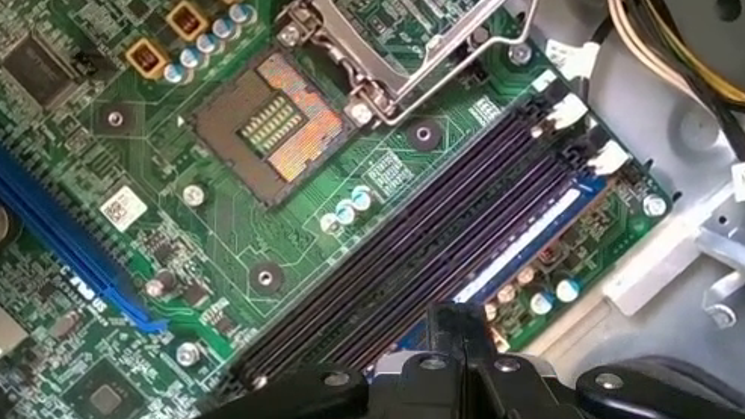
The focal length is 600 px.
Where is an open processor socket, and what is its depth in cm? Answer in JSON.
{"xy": [271, 123], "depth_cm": 20.5}
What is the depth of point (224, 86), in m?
0.20
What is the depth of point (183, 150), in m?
0.21
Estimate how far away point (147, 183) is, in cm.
20.6
